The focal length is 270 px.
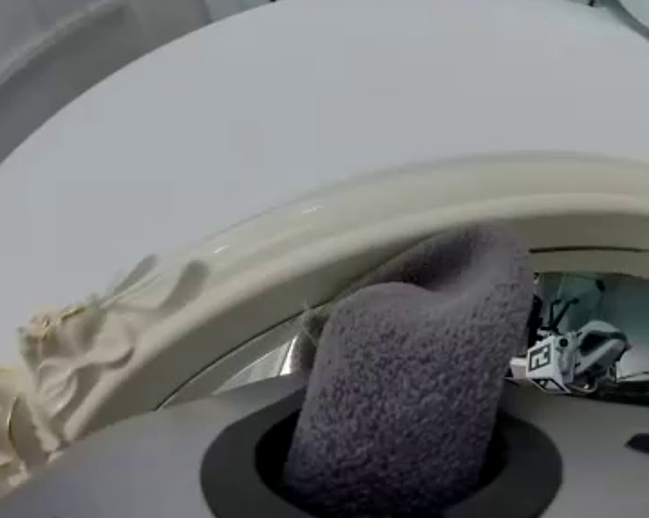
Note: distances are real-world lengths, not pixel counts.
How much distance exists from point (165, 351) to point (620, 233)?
0.223 meters

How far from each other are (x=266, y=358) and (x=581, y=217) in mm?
168

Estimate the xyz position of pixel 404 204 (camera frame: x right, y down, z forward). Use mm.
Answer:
(33, -23, 110)

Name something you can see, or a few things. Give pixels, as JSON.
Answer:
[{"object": "grey fleecy cloth", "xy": [418, 356]}]

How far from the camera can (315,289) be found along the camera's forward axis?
0.378 ft

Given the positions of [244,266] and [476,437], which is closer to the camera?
[476,437]

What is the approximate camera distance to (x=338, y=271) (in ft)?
0.367

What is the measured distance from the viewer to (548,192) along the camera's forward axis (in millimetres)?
96

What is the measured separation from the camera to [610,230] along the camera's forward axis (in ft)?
0.303

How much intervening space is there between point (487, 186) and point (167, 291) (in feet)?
0.483

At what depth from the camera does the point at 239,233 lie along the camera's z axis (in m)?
0.121

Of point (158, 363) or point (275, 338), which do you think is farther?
point (275, 338)

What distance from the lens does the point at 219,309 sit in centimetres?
10.7

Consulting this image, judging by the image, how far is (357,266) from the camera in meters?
0.112

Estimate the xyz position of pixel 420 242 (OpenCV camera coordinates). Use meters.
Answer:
(0.037, -0.006, 0.101)

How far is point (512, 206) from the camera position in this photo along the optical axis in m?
0.098

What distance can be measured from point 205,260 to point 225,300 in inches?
0.85
